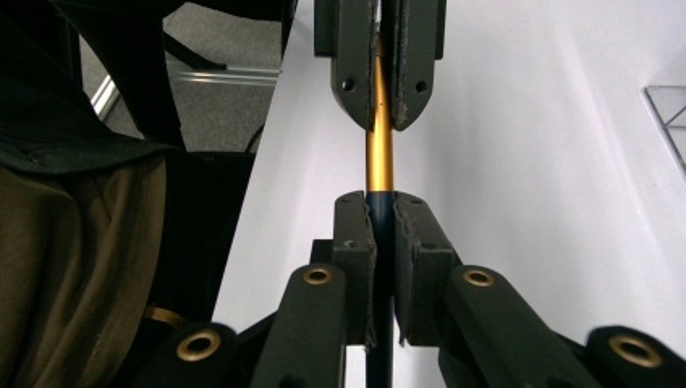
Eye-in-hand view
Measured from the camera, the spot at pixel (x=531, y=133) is 25 centimetres away.
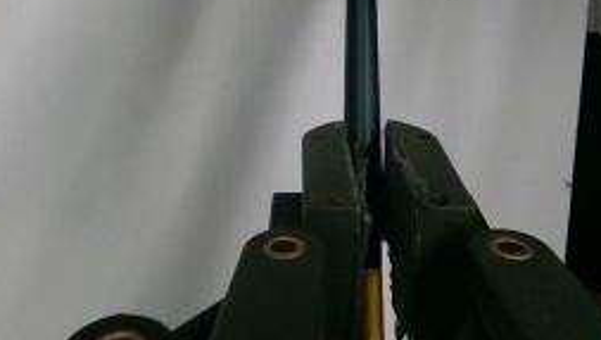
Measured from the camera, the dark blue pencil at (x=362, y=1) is 9 centimetres away.
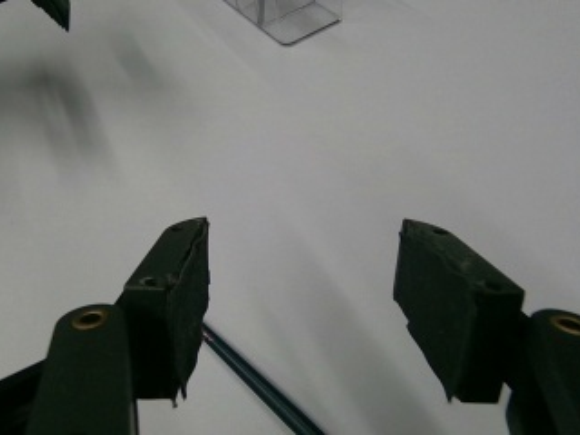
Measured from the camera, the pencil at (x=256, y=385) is 17 centimetres away.
